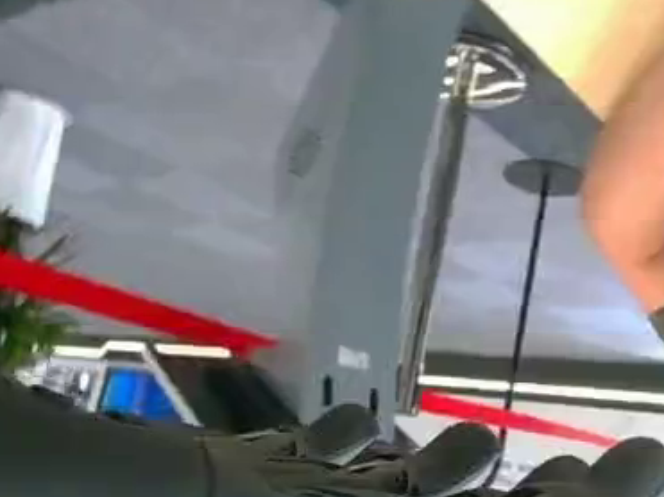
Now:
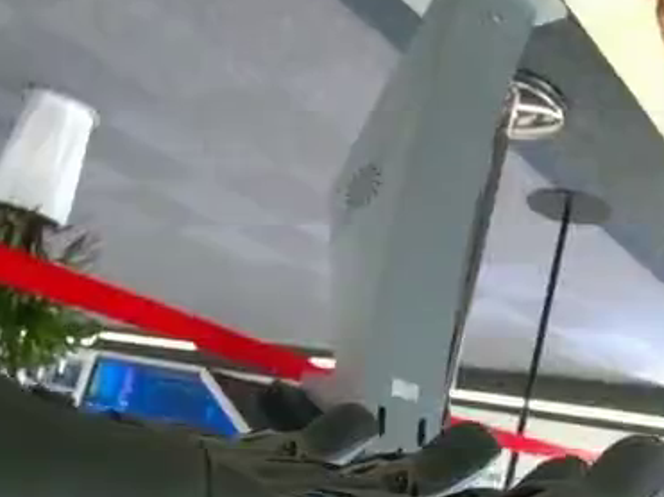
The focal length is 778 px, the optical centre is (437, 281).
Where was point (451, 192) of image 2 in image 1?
[399, 156]
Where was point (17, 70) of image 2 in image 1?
out of view
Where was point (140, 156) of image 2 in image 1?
[115, 154]
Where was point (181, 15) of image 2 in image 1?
[131, 0]
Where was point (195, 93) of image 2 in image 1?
[159, 84]
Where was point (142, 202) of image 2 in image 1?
[126, 204]
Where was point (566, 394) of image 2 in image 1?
[572, 376]
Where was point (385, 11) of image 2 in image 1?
out of view
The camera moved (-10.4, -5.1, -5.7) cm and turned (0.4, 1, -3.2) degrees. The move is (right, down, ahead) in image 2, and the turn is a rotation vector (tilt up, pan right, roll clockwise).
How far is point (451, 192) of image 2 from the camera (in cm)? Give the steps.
Same point in image 1: (399, 156)
Lens distortion: small
Corrected for the turn = (399, 156) rotated by (-0.4, -1, 3.2) degrees = (392, 159)
Parallax in x = 392 - 451 = -59 px
Pixels from centre = 392 - 437 = -45 px
Depth = (focal length * move right - pixels from centre * move ahead) / parallax = (778 * (-10.4) - (-45) * (-5.7)) / (-59) = (-8091.2 - 256.5) / (-59) = -8347.7 / (-59) = 141.5 cm
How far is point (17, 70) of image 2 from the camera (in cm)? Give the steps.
Same point in image 1: out of view, so can't triangulate
Estimated depth: about 259.3 cm
